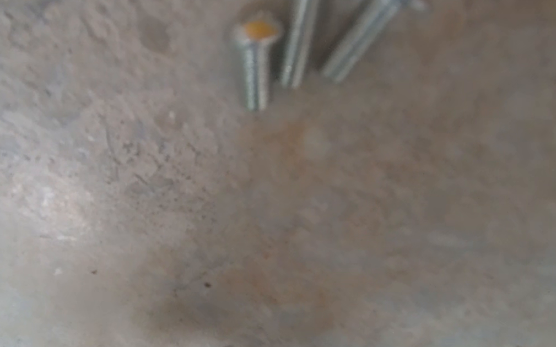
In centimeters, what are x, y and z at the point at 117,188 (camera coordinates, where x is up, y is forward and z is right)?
(-0.3, 7.0, -3.3)

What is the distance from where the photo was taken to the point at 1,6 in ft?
0.182

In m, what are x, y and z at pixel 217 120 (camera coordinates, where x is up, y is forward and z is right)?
(0.009, 0.070, -0.012)

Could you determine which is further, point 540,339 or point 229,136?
point 540,339

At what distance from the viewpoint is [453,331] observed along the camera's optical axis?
9.9cm

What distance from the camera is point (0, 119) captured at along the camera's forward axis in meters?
0.061

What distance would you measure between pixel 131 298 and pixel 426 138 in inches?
2.70

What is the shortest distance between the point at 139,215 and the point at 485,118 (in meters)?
0.067

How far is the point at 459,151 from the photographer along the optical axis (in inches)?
3.20

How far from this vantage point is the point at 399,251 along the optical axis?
8.8 cm

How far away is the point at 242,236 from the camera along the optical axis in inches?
3.13

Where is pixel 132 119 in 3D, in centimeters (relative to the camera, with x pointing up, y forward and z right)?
(0.9, 6.6, -2.7)

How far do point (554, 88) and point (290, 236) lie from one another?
0.051 meters

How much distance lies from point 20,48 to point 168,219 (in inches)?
1.60

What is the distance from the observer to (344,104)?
74 millimetres

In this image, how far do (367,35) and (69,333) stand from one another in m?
0.087

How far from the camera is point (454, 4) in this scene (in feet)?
0.234

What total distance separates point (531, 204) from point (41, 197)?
99mm

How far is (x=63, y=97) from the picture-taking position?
0.062 m

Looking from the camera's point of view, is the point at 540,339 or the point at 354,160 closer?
the point at 354,160
